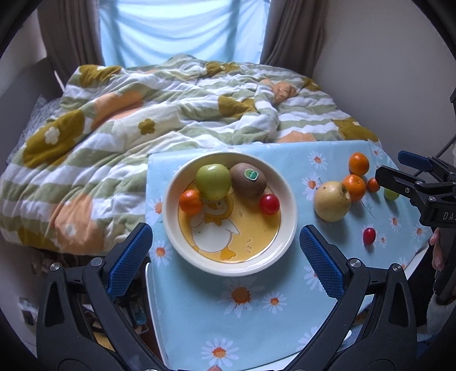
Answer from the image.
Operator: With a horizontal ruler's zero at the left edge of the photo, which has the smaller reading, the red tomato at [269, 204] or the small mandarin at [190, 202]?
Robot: the small mandarin
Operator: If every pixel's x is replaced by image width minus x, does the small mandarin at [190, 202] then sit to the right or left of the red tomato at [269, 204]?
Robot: right
